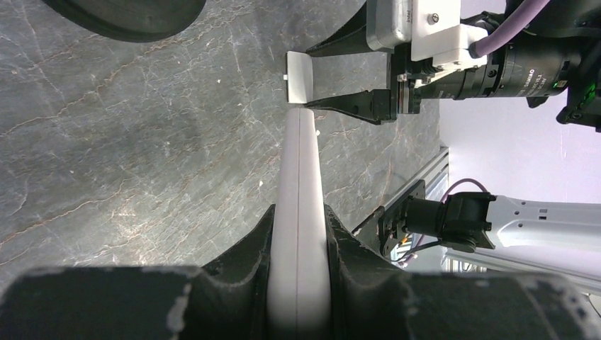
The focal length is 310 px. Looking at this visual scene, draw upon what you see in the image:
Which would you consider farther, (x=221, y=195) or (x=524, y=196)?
(x=524, y=196)

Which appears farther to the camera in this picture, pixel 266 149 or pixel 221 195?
pixel 266 149

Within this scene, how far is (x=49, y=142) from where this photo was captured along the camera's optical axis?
0.524ft

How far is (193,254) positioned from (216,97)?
12.2cm

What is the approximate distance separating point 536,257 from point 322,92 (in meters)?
0.739

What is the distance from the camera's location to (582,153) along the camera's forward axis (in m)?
0.612

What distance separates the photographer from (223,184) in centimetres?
24.9

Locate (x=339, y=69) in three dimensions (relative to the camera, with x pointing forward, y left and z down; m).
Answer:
(0.365, -0.041, -0.121)

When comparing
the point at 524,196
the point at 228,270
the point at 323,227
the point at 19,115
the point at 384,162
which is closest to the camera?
the point at 228,270

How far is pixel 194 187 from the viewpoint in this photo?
22.9 centimetres

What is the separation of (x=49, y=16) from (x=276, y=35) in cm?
16.8

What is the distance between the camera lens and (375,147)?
0.456m

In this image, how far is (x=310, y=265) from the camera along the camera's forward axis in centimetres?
7.9

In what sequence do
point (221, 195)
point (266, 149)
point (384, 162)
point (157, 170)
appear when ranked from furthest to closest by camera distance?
point (384, 162) → point (266, 149) → point (221, 195) → point (157, 170)

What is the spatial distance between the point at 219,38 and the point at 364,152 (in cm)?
25.9

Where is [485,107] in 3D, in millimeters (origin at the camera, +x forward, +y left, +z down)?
(693, -411, -144)

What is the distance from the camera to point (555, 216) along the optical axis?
1.292 ft

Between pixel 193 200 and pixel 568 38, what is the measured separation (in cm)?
28.6

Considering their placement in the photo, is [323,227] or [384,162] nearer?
[323,227]

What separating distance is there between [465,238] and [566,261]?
448 millimetres

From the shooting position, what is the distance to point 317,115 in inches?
13.32

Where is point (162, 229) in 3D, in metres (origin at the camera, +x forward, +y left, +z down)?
(0.212, 0.099, 0.042)

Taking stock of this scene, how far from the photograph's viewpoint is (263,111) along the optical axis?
0.275 m
